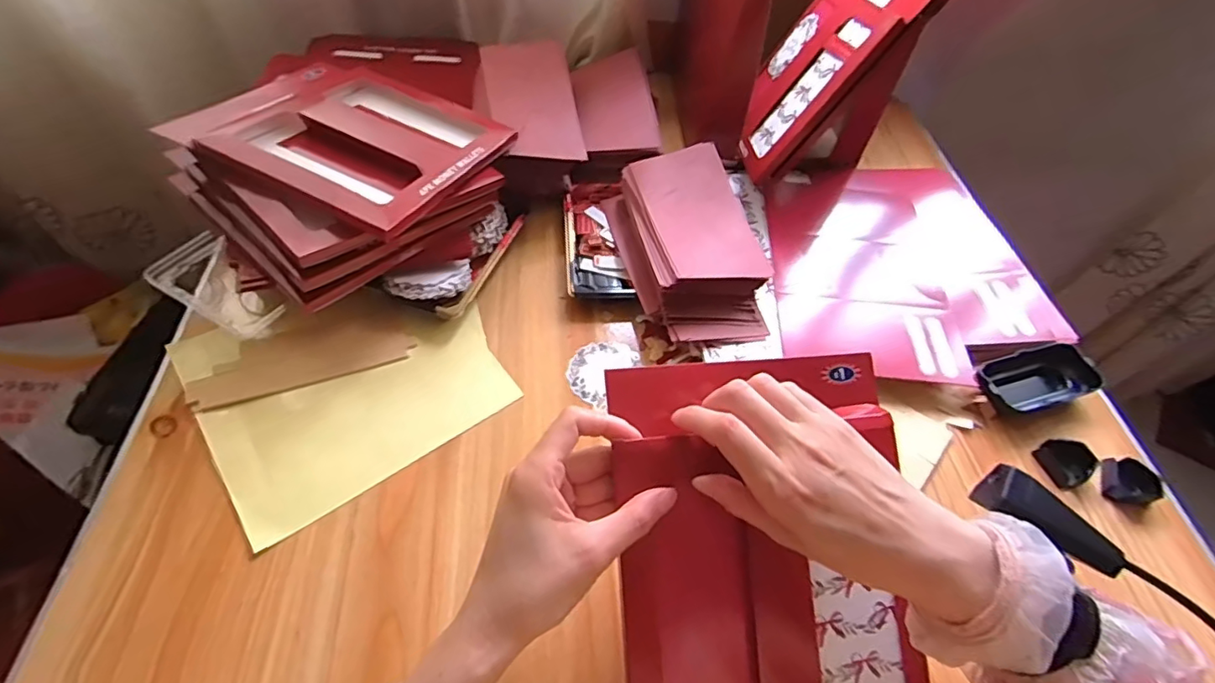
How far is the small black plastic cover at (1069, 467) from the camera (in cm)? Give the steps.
Edge pixels: (1046, 440), (1083, 484)
Physical size ≈ 4.9 cm
Apparent size = √((1083 - 1046)² + (484 - 440)²) = 57 px
Focal length ≈ 560 px
Distance = focal length × physical size / apparent size = 560 × 4.9 / 57 = 48.1 cm
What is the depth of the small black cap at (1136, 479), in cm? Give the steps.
Edge pixels: (1100, 482), (1162, 482)
Physical size ≈ 5.2 cm
Apparent size = 1162 - 1100 = 62 px
Distance = focal length × physical size / apparent size = 560 × 5.2 / 62 = 47.0 cm
